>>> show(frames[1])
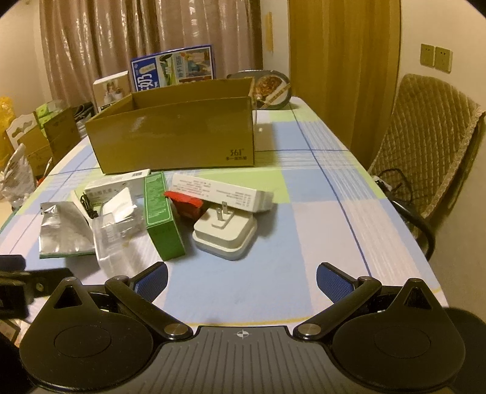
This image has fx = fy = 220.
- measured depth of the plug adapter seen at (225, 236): 23.5 centimeters
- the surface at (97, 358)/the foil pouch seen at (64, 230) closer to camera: The surface at (97, 358)
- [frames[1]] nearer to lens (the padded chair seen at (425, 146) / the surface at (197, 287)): The surface at (197, 287)
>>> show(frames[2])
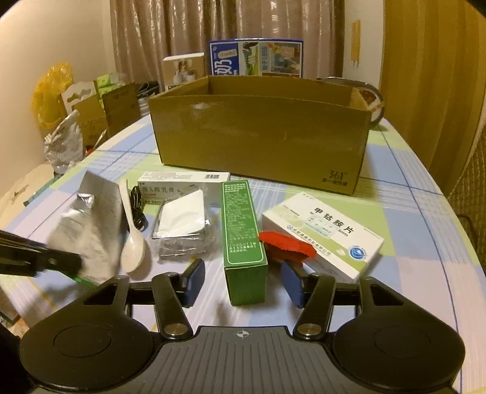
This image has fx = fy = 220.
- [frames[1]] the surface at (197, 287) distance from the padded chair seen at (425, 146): 79.9 centimeters
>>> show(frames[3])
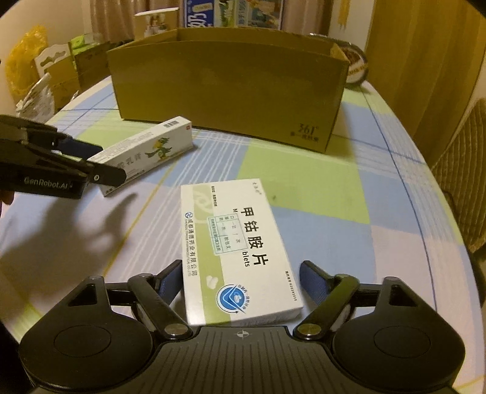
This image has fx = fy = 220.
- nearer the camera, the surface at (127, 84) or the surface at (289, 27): The surface at (127, 84)
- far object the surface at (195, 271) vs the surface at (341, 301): The surface at (195, 271)
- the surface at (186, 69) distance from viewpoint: 23.3 centimeters
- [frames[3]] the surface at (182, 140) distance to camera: 24.5 centimeters
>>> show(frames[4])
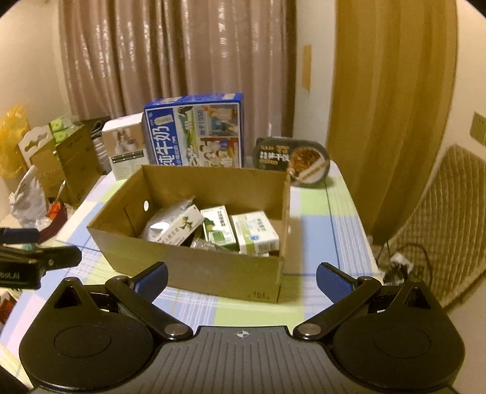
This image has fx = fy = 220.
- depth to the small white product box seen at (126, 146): 60.0 centimeters
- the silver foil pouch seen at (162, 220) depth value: 44.4 centimeters
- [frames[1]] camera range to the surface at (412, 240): 23.4 centimeters
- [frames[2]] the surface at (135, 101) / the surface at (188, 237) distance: 139.0 centimeters
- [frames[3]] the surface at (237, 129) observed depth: 28.3 centimeters
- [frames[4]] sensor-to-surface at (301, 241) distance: 44.9 centimeters
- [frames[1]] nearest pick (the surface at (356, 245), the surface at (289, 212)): The surface at (356, 245)
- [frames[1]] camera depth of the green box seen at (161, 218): 22.2 centimeters
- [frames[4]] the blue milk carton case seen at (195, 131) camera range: 58.3 centimeters
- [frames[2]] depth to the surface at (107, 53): 137.6 centimeters
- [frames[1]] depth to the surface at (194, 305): 20.4 centimeters
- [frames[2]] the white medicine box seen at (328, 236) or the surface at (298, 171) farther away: The surface at (298, 171)
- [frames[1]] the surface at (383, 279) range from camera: 20.2 centimeters
